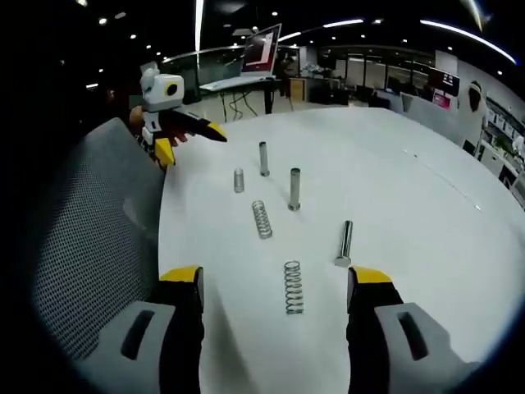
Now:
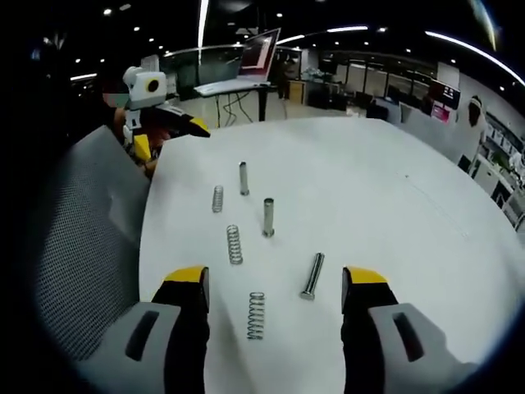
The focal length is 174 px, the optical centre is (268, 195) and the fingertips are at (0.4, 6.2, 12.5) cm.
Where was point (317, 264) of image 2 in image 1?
[347, 231]
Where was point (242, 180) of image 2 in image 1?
[262, 160]
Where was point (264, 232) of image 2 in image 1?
[290, 206]
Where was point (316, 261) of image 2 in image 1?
[345, 228]
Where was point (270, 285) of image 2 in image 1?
[303, 255]
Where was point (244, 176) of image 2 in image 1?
[264, 157]
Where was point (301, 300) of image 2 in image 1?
[336, 267]
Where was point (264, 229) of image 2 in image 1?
[290, 203]
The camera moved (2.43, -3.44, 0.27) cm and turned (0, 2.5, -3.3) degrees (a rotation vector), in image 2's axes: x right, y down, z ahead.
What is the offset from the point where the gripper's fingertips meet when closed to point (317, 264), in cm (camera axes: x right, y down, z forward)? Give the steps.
In image 1: (347, 231)
Lens distortion: too large to triangulate
Estimated depth ≈ 18.9 cm
Right of the camera ≈ 5.8 cm
Down from the camera ≈ 8.2 cm
Offset = (right, down, depth) − fingertips = (5.8, 8.2, 18.9) − (0.4, 6.2, 12.5) = (5.4, 2.0, 6.4) cm
Is that point where the fingertips would close? no
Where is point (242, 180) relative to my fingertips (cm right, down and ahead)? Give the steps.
In image 1: (262, 160)
Lens distortion: small
Without the rotation = (262, 160) rotated by (0, -2.5, 3.3) degrees = (256, 159)
Disparity in y = 159 − 180 = -21 px
Pixels from centre = 159 − 195 = -36 px
Depth = (focal length × move down − pixels from centre × move ahead) ÷ disparity = (174 × (-3.44) − (-36) × 0.27) ÷ (-21) = (-598.56 − (-9.72)) ÷ (-21) = -588.84 ÷ (-21) = 28.0 cm
Right of the camera = (x − centre x) × depth ÷ focal length = (242 − 268) × 28.0 ÷ 174 = -4.2 cm
Down from the camera = (y − centre y) × depth ÷ focal length = (180 − 195) × 28.0 ÷ 174 = -2.4 cm
Offset = (right, down, depth) − fingertips = (-4.2, -2.4, 28.0) − (0.4, 6.2, 12.5) = (-4.6, -8.6, 15.5) cm
Is that point where the fingertips would close? no
